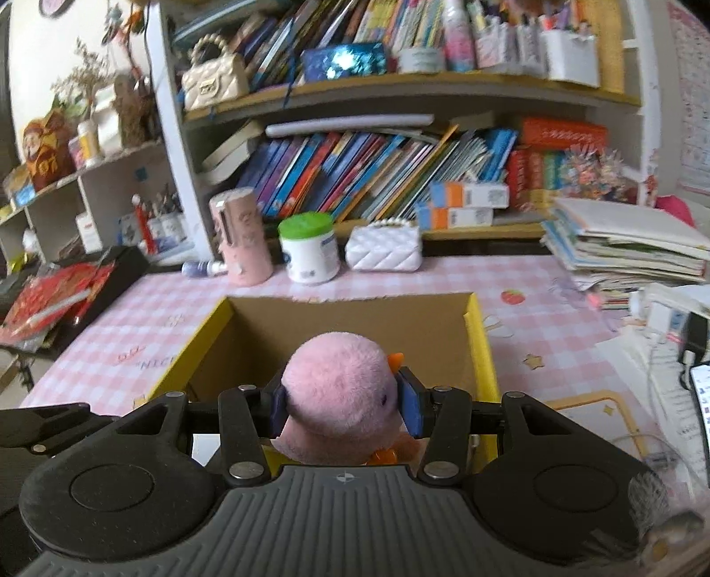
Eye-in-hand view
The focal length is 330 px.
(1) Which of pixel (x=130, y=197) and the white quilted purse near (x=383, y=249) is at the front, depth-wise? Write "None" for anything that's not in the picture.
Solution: The white quilted purse near (x=383, y=249)
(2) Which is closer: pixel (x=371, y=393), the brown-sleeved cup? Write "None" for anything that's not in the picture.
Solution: None
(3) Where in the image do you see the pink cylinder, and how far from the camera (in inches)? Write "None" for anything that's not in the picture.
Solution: (x=241, y=237), 21.6 in
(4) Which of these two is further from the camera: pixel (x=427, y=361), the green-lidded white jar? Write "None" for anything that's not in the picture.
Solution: The green-lidded white jar
